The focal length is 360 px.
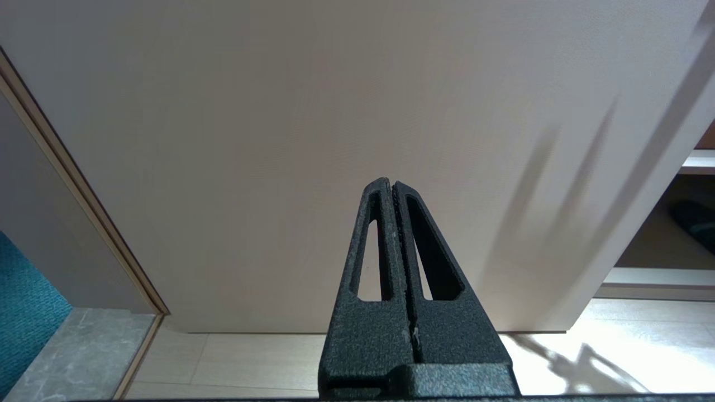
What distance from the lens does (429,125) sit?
521 millimetres

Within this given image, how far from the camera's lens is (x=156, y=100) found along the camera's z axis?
0.499 meters

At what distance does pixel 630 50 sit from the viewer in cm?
44.8

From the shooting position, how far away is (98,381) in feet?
2.577

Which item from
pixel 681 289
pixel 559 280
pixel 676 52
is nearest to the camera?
pixel 676 52

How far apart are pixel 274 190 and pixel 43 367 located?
2.348 feet

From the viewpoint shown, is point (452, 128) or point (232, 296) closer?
point (452, 128)

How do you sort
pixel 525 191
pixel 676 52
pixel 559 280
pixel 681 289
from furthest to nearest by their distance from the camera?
pixel 681 289, pixel 559 280, pixel 525 191, pixel 676 52

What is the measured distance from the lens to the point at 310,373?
81.8 centimetres

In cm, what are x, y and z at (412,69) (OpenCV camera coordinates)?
(7.0, -18.1, 46.9)

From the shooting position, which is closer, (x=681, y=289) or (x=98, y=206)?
(x=98, y=206)

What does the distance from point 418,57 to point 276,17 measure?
0.180 metres

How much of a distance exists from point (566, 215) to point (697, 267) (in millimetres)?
628

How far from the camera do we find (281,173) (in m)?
0.577

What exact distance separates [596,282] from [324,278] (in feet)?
1.845

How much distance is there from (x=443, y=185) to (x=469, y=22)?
243 mm

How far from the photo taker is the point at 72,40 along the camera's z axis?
449 mm

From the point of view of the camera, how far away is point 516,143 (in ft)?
1.761

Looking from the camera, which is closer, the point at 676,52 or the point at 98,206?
the point at 676,52

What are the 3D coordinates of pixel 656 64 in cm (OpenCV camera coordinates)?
(38.0, -18.6, 45.8)

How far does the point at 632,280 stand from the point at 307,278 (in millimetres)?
825

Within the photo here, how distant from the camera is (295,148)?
1.797 feet

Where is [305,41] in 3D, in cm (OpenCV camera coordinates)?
(-6.6, -20.8, 44.8)
